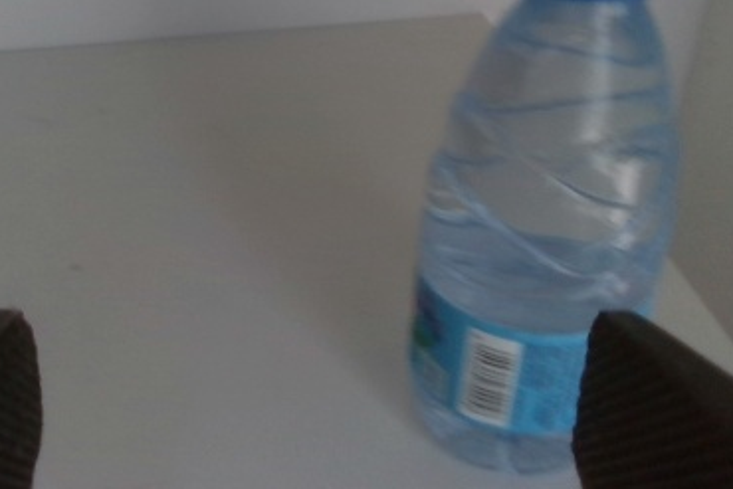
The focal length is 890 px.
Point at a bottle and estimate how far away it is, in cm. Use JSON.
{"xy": [549, 204], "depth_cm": 23.0}
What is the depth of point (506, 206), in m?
0.235
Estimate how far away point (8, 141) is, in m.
0.458
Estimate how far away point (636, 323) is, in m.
0.110
